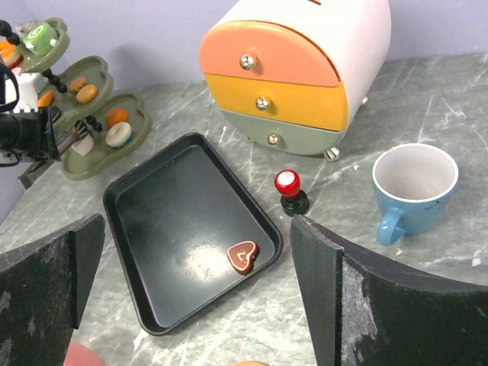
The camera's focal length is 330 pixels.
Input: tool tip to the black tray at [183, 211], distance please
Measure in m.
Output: 0.449
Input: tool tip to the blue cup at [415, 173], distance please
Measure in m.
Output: 0.368
